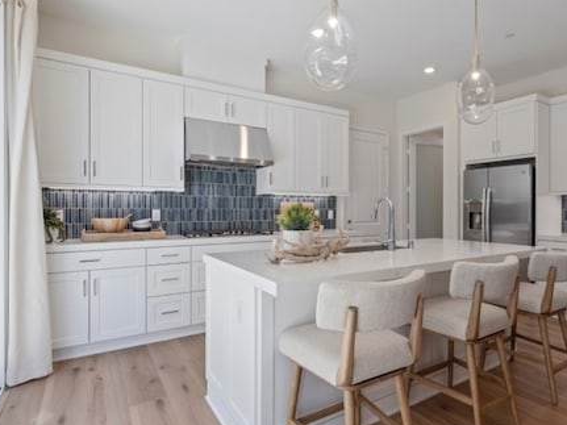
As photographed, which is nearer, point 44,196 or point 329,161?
point 44,196

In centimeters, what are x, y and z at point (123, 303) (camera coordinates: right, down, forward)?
(-128, 74, 334)

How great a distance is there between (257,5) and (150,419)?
297 cm

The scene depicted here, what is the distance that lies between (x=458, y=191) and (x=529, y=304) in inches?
110

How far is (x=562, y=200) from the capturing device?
4033 millimetres

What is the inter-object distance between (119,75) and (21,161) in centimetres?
121

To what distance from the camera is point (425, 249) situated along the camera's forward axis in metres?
2.44

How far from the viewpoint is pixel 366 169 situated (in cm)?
528

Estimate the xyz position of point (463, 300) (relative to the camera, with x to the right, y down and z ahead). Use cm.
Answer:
(102, 50, 203)

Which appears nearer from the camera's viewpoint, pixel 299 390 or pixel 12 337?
pixel 299 390

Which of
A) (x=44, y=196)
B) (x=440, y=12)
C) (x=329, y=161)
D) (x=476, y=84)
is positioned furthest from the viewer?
(x=329, y=161)

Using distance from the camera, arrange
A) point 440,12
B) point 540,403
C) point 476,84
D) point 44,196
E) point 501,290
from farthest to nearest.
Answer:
point 44,196, point 440,12, point 476,84, point 540,403, point 501,290

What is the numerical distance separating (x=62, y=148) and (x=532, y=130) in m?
4.49

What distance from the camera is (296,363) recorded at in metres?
1.64

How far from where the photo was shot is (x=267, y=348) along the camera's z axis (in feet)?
5.66

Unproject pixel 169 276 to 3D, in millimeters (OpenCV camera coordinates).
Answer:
(-967, 561, 3501)

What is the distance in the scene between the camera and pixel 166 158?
3.75 metres

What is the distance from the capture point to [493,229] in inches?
163

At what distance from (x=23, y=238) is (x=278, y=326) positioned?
198 cm

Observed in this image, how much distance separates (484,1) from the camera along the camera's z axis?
9.06 ft

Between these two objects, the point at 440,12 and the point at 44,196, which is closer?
the point at 440,12

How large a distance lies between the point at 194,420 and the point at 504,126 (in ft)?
13.7

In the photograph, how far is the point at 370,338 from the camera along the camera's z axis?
157 cm
